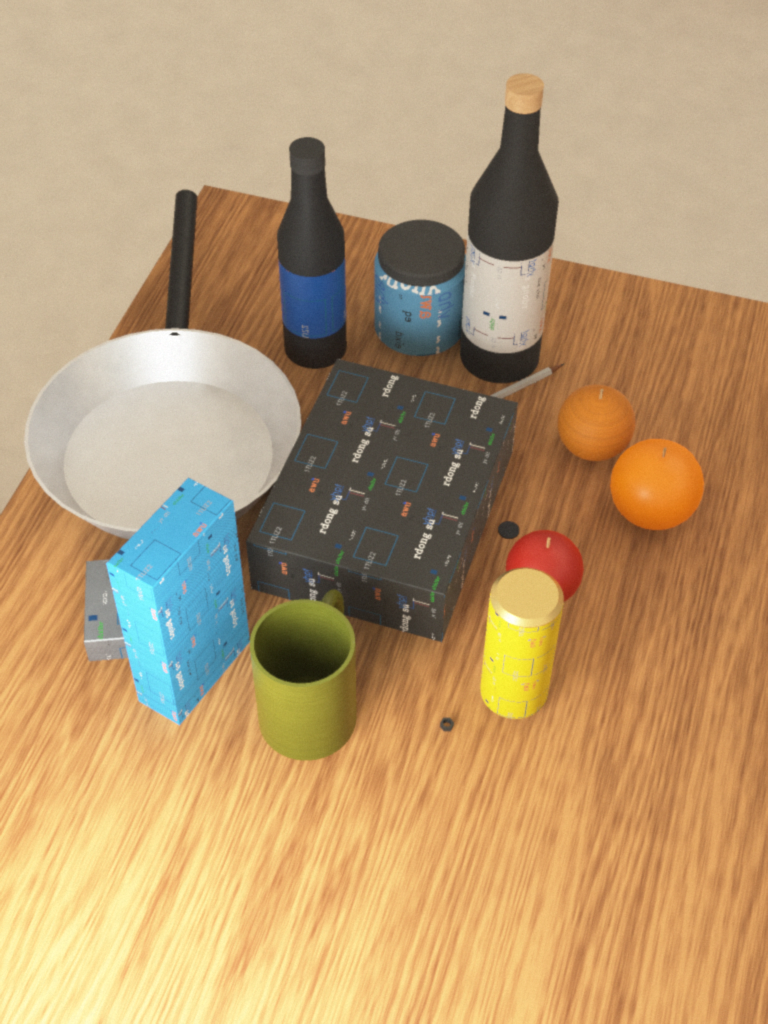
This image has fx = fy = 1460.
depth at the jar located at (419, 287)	1.32 m
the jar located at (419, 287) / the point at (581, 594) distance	0.32 m
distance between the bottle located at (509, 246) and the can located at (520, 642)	0.37 m
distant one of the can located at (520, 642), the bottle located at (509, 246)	the bottle
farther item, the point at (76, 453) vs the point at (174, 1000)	the point at (76, 453)
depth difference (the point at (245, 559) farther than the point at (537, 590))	0.18 m
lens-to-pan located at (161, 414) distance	1.34 m
